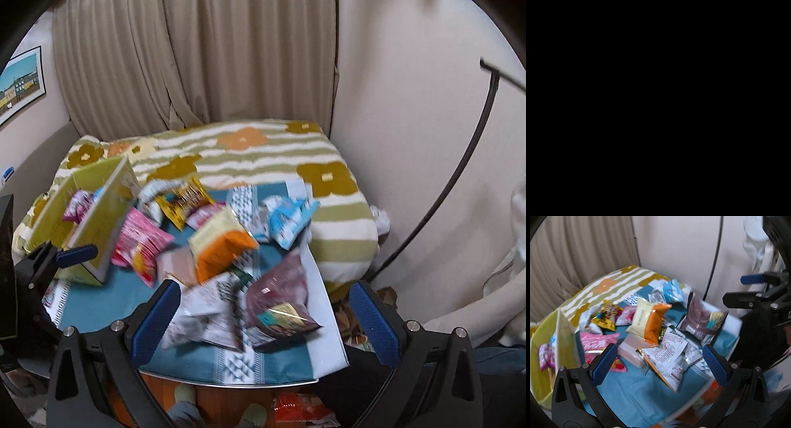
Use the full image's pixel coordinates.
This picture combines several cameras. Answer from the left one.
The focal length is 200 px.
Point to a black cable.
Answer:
(456,174)

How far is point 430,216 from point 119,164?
29.21 inches

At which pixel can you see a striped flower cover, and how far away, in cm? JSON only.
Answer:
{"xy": [244, 154], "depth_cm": 94.6}

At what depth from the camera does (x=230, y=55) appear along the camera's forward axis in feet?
3.058

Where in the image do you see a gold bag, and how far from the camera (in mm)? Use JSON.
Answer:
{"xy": [186, 199], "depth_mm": 396}

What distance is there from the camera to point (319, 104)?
1199 millimetres

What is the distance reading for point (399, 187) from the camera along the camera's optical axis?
66.6 centimetres

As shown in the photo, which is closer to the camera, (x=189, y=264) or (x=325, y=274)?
(x=189, y=264)

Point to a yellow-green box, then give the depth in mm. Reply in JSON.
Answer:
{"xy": [108, 210], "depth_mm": 338}

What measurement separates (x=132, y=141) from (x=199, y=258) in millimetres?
1400

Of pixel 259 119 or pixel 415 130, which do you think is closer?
pixel 415 130

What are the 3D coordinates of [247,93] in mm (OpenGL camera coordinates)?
(-106, 889, -1162)

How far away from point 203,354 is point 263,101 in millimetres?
1458

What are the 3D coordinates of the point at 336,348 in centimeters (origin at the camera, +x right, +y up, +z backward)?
(8.8, -14.9, -19.8)

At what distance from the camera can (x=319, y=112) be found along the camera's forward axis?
4.061ft

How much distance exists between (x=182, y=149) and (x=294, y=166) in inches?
25.59

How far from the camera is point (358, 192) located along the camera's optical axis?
27.64 inches

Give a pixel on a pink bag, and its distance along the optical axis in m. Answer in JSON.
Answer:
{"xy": [141, 244], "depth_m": 0.300}

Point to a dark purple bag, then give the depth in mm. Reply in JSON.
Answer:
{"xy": [279, 296], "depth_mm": 228}

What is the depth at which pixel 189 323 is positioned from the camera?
22.5cm

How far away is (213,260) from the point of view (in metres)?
0.304

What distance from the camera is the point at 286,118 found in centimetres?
134.6

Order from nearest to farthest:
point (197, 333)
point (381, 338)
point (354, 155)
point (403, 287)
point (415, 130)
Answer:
point (381, 338) < point (197, 333) < point (415, 130) < point (403, 287) < point (354, 155)
